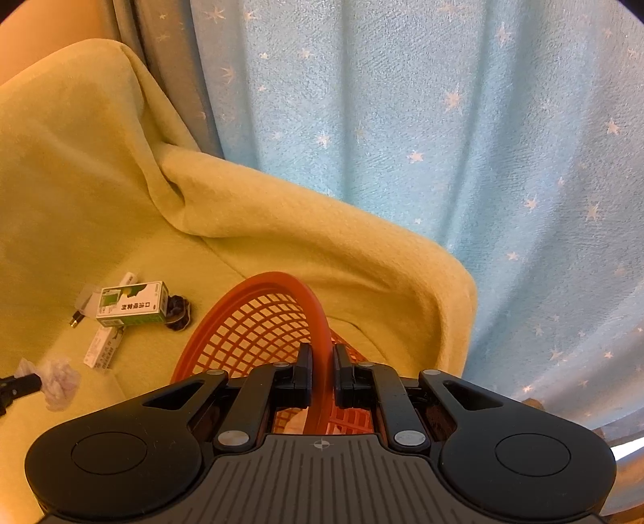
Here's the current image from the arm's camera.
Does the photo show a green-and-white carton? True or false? True.
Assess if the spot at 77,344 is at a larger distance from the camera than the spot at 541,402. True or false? False.
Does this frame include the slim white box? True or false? True.
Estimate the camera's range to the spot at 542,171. 0.29 meters.
